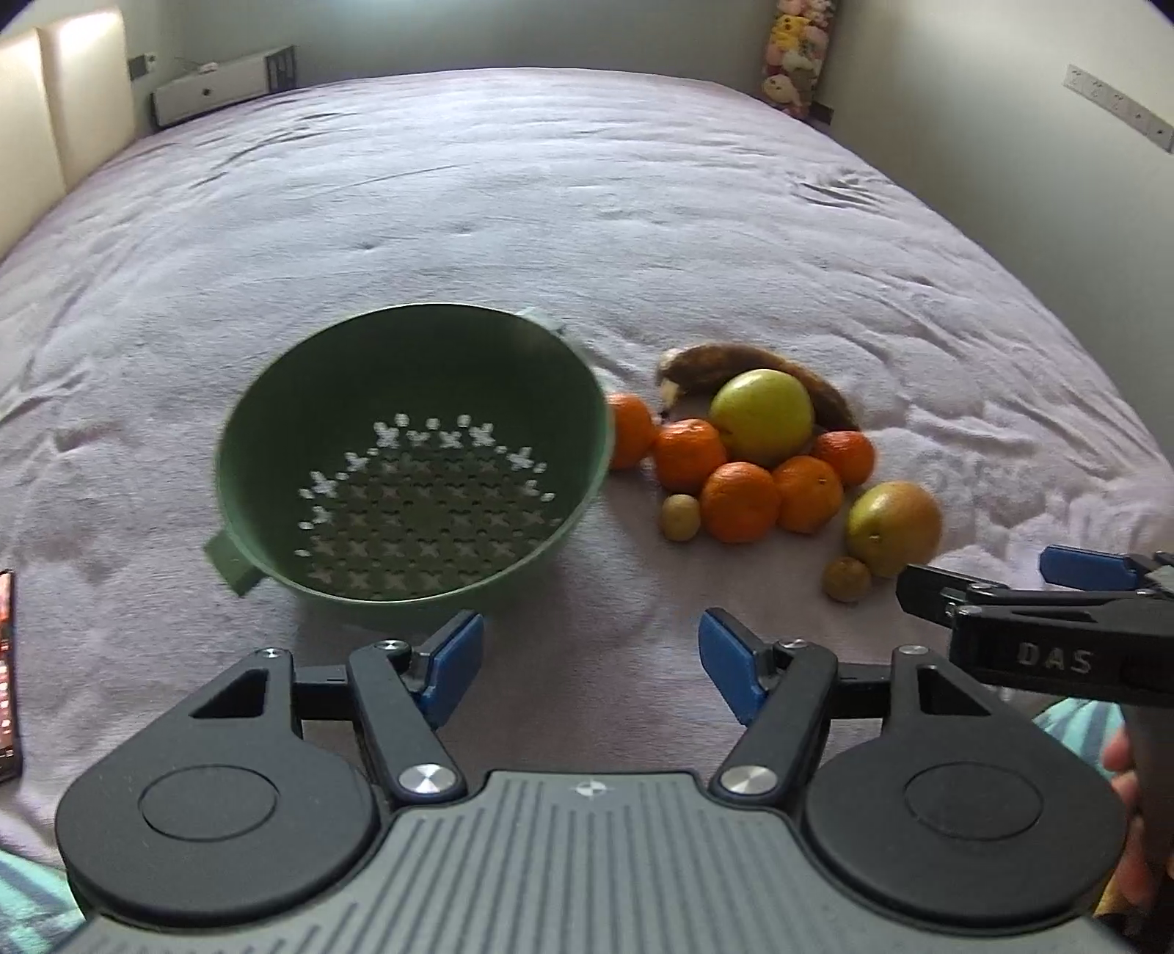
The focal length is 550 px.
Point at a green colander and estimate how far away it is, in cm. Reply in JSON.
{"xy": [413, 455], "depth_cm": 33.6}
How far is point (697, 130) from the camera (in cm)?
88.7
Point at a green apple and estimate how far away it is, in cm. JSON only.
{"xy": [764, 419], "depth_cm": 33.0}
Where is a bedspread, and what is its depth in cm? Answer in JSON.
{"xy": [658, 213], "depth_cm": 58.5}
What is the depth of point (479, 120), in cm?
81.5
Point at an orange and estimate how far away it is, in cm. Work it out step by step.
Position in the image: (739, 498)
Edges: (739, 461), (739, 542)
Span in pixels = 542 - 461 = 81 px
Physical span ~ 4.6 cm
Depth = focal length * physical span / span in pixels = 550 * 4.6 / 81 = 31.2 cm
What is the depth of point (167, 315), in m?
0.409
